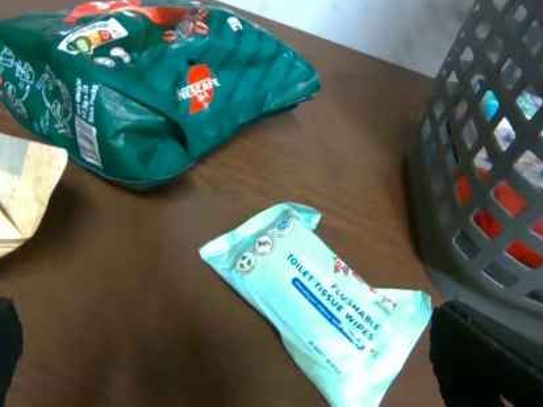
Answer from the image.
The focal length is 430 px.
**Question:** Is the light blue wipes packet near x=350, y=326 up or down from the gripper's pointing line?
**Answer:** down

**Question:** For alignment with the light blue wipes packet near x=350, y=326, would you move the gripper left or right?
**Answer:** right

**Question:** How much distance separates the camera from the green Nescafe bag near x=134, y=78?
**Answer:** 27.5cm

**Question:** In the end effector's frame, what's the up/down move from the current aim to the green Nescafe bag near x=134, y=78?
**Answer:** up: 0.5cm

